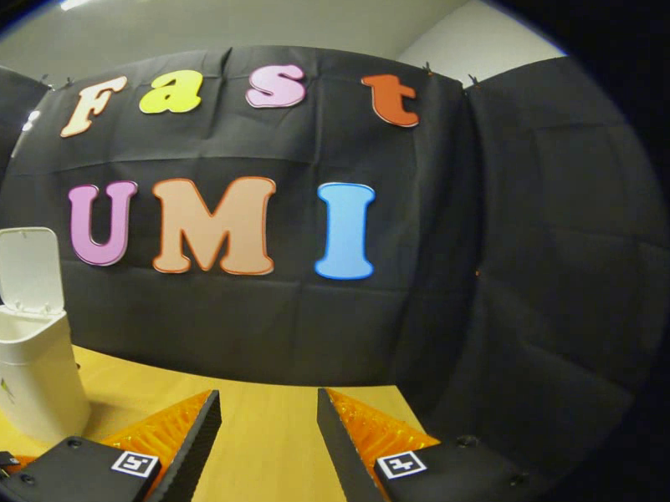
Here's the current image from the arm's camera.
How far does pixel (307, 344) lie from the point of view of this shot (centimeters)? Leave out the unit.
73.7

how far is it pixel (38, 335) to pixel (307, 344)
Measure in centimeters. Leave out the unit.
66.8

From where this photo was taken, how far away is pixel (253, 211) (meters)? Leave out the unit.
0.717

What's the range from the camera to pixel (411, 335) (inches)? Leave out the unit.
31.3

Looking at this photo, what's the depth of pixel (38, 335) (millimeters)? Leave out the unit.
201

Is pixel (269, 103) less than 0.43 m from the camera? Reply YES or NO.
NO

